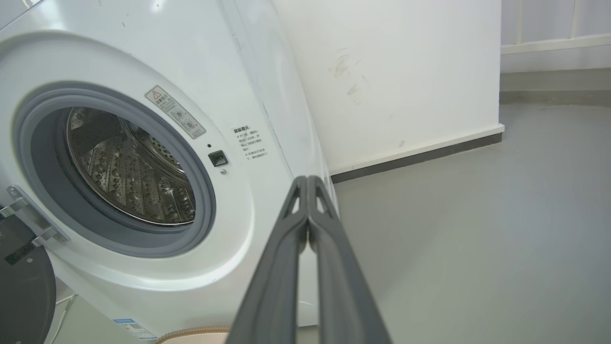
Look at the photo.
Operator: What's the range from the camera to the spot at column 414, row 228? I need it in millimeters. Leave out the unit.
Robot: 723
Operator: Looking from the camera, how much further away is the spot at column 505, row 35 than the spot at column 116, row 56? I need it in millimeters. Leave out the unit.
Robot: 822
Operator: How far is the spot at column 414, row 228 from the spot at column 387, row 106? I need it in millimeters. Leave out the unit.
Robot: 452
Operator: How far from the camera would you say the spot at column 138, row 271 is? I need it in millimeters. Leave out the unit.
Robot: 506
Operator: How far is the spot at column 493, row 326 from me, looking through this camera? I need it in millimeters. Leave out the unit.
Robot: 450
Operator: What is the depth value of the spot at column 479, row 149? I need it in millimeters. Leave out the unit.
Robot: 922
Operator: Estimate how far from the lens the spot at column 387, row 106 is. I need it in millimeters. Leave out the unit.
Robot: 891
